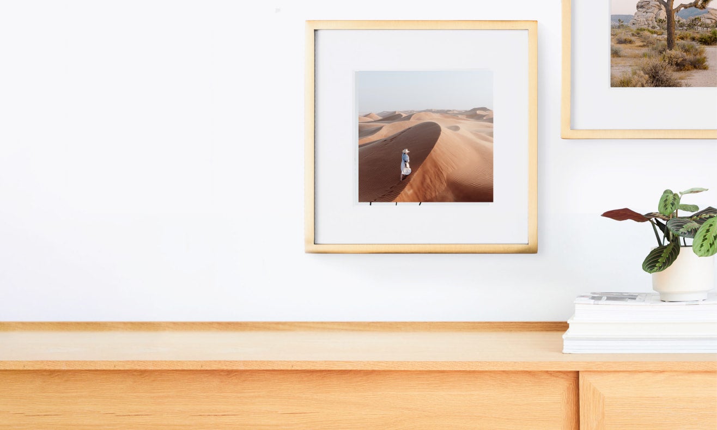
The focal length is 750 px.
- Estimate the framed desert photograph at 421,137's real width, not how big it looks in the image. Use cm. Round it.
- ~42 centimetres.
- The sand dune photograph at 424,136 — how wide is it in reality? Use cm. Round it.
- ~24 centimetres.
